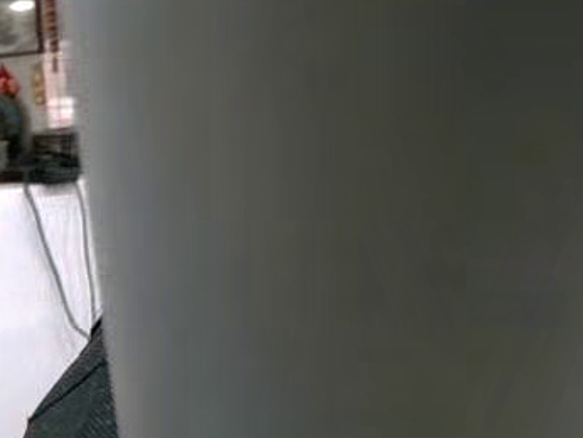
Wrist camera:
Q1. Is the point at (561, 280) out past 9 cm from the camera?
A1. No

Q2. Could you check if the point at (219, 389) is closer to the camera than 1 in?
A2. No

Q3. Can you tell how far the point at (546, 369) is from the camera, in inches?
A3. 2.0 in

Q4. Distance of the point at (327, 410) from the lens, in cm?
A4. 5.3 cm

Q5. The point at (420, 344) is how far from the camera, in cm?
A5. 5.0 cm

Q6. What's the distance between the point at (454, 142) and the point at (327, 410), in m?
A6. 0.023 m

